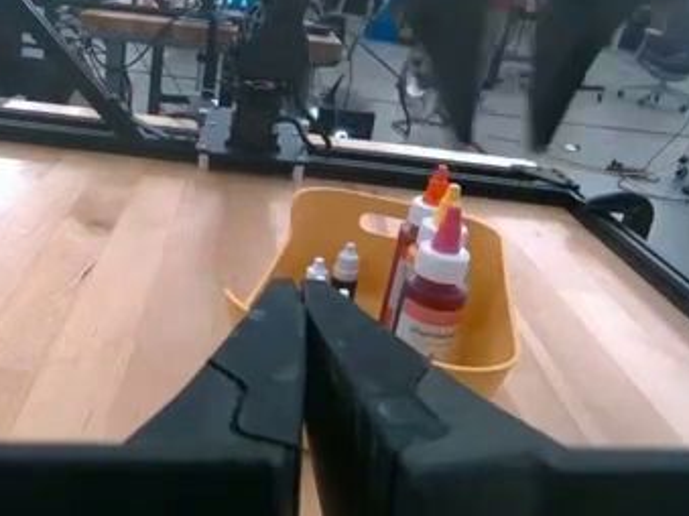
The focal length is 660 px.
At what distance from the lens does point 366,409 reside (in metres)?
0.071

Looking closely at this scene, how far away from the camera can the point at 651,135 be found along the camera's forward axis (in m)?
4.227

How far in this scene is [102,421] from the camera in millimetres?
336

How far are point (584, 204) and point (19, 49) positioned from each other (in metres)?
0.675

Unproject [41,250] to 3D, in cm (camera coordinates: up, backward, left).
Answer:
(0.5, -48.6, 23.6)

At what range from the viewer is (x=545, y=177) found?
83.9cm

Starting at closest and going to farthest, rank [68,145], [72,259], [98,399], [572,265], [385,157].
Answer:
[98,399]
[72,259]
[572,265]
[68,145]
[385,157]

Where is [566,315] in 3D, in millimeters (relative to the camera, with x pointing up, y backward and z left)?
(-43, -554, -167)

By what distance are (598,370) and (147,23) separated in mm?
1677

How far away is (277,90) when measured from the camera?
2.341ft

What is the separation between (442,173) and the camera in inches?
16.52

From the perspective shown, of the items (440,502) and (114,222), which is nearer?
(440,502)

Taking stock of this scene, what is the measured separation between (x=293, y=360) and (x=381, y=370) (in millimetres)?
10

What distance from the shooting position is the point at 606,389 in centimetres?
46.9

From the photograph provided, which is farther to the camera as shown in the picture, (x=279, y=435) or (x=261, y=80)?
(x=261, y=80)

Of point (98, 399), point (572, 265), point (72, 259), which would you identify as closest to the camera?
point (98, 399)

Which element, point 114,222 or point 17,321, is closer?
point 17,321

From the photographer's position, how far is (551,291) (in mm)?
593

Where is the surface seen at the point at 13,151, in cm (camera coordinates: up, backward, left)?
(11.6, -67.1, 36.2)

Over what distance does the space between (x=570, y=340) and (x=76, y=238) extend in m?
0.386

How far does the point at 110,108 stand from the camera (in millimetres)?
711

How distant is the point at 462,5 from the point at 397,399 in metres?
0.254

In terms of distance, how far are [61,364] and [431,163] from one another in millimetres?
555
